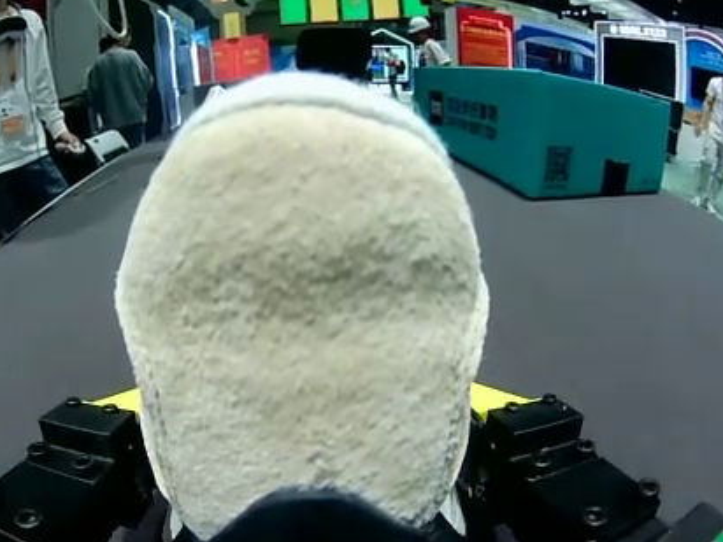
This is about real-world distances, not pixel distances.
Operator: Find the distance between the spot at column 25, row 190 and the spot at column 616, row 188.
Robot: 1.555 metres
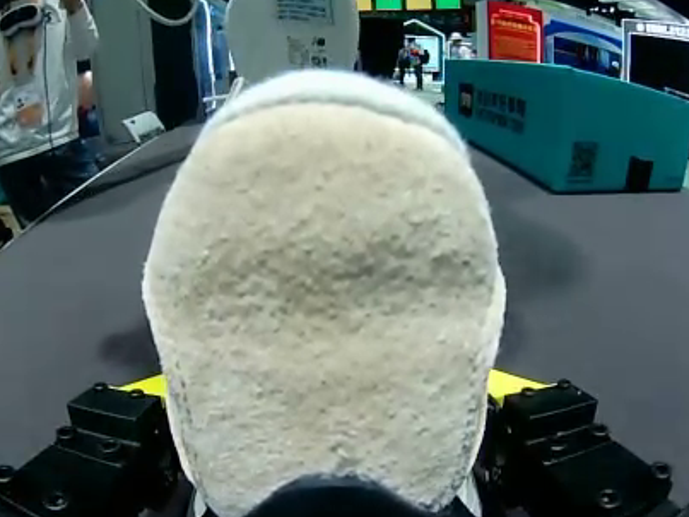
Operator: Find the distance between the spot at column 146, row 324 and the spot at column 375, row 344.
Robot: 0.177 metres
